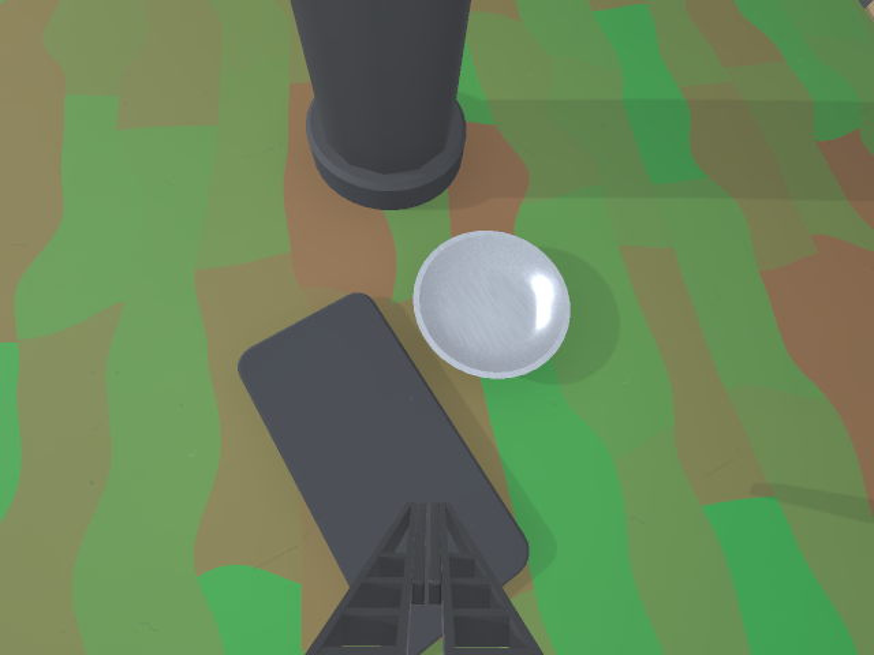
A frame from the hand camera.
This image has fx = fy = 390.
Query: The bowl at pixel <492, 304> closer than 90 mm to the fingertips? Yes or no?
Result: No.
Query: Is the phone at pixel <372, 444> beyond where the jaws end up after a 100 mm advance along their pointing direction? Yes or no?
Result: No.
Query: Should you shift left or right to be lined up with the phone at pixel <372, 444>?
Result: Left.
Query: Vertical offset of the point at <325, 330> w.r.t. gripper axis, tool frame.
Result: 43 mm up.
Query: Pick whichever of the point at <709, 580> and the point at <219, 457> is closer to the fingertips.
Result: The point at <219, 457>.
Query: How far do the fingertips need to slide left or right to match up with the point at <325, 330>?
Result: 50 mm left.
